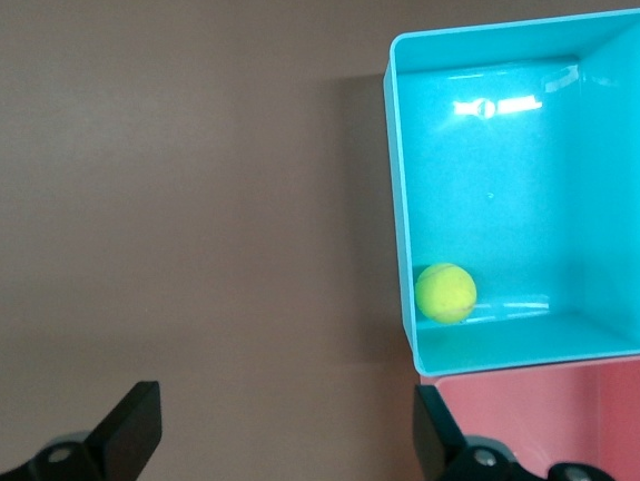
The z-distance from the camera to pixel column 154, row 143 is 482 millimeters.
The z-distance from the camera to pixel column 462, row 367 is 422 millimeters.
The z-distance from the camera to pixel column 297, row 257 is 504 millimeters.
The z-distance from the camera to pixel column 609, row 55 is 434 millimeters.
